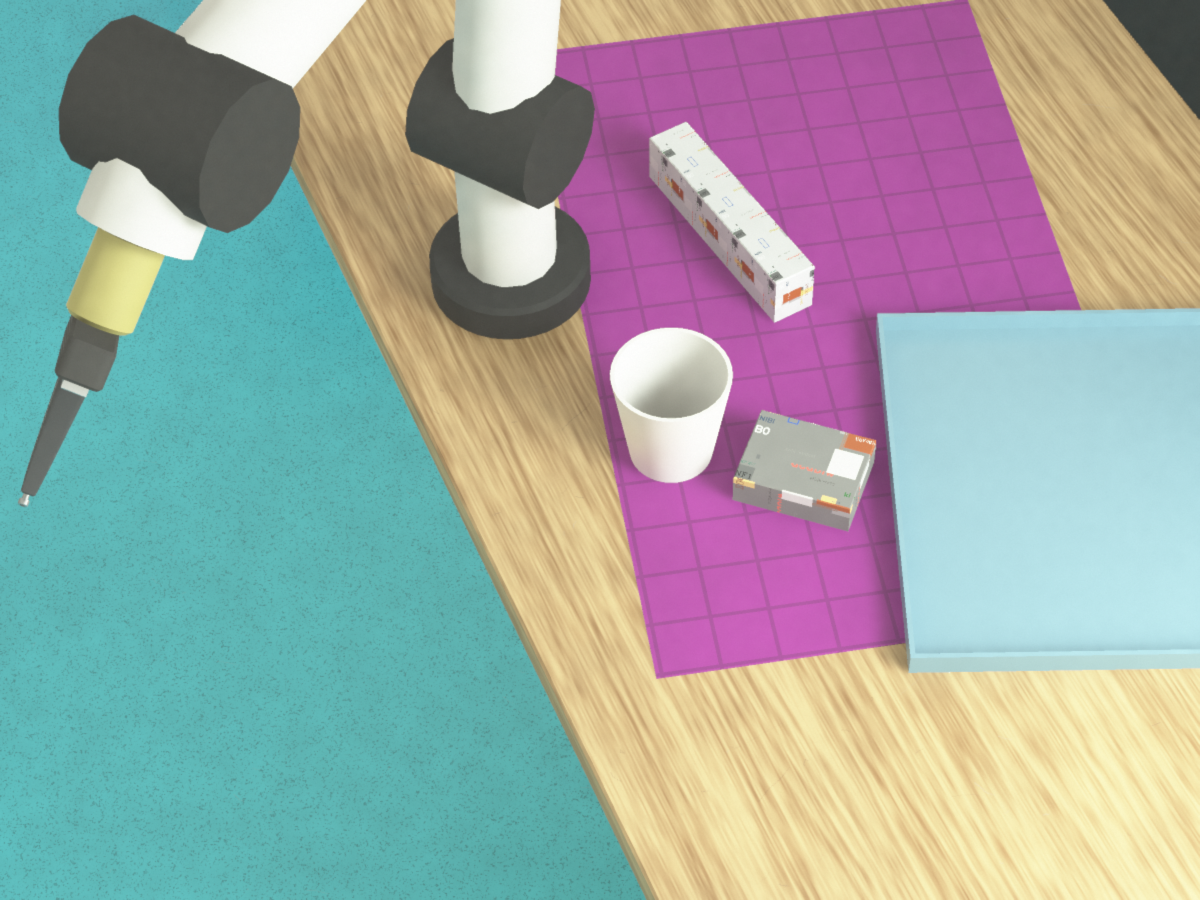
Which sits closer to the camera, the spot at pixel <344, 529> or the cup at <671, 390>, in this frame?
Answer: the cup at <671, 390>
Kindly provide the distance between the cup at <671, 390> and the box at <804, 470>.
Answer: 0.12 meters
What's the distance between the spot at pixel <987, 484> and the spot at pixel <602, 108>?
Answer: 0.48 meters
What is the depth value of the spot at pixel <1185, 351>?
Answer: 1.93 meters
